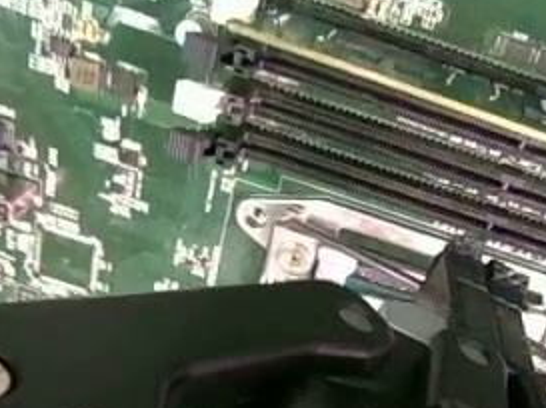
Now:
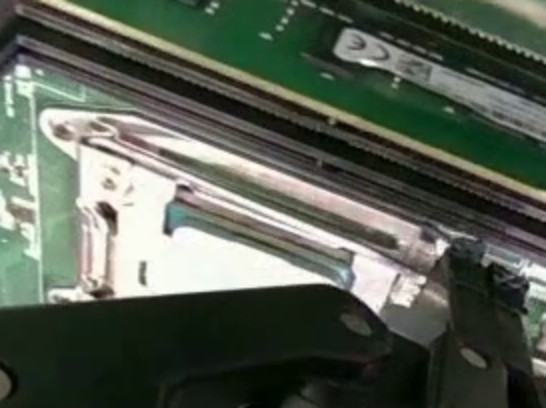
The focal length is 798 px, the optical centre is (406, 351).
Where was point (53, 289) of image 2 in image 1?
hidden
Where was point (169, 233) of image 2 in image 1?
hidden
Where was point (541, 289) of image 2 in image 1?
out of view
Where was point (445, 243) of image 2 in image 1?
out of view
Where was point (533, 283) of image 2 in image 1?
out of view
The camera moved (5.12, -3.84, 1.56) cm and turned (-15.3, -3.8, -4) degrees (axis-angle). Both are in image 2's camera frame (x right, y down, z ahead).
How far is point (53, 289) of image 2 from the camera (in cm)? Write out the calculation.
Same point in image 1: hidden, so can't triangulate
Depth ≈ 20.2 cm
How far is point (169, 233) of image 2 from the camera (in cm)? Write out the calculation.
Same point in image 1: hidden, so can't triangulate
Depth ≈ 17.2 cm
